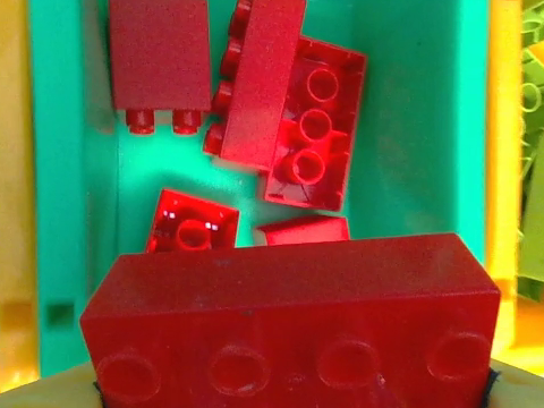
Input: Can you tell if the red eight-stud brick at column 291, row 363 is closer to the camera than point column 477, row 30?
Output: Yes
Input: what is distance of point column 266, row 170 to the camera
Use cm.
Output: 16.5 cm
Input: How far is point column 453, row 15 from me, looking through this camera? Use cm.
Output: 12.7 cm
Input: Compare the depth of point column 147, row 224 and point column 441, row 189; which is closer to the camera?
Output: Point column 441, row 189
